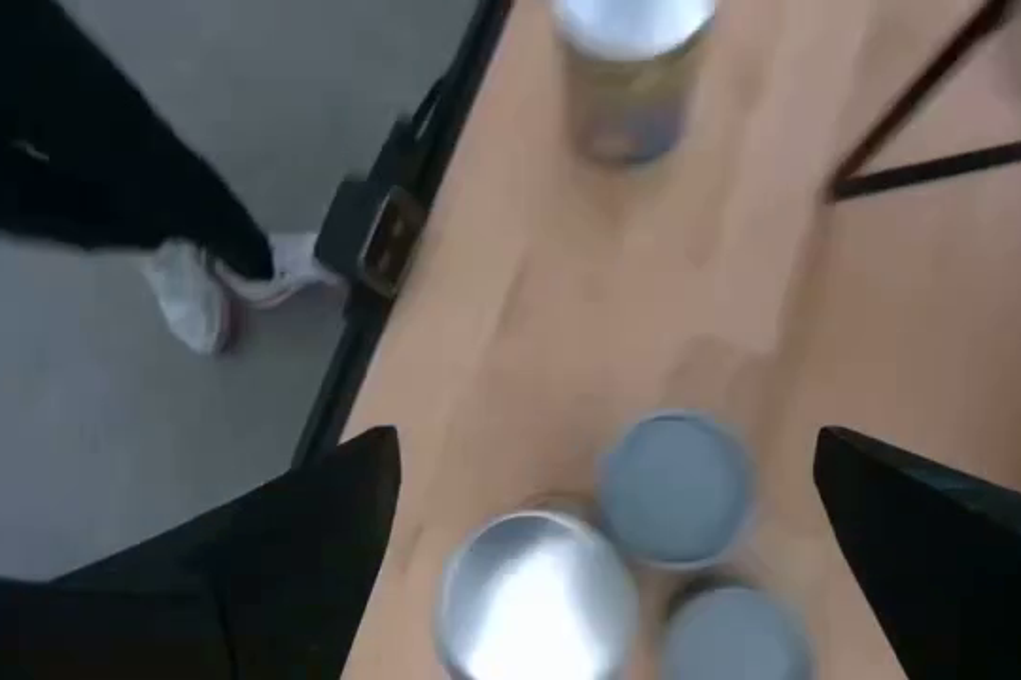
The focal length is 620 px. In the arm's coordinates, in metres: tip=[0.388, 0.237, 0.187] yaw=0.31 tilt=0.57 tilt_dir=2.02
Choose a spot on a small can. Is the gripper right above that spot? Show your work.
Small can: pixel (628, 38)
Where the gripper would land: (615, 461)
Gap right in the picture ≈ 0.006 m
Gap up in the picture ≈ 0.161 m
Picture right, in the arm's axes = (cos(yaw), sin(yaw)) = (cos(0.31), sin(0.31)) = (0.952, 0.305)
Picture up, in the arm's axes = (-sin(yaw), cos(yaw)) = (-0.305, 0.952)
Move = gap right × picture right + gap up × picture up = 0.006 × (0.952, 0.305) + 0.161 × (-0.305, 0.952) = (-0.043, 0.155) m
New position = tip + move = (0.388, 0.237) + (-0.043, 0.155) = (0.345, 0.392) m
Length of the move = √((-0.043)² + 0.155²) = 0.161 m
Lined up (within 0.02 m)? 0.161 ≥ 0.02, so no
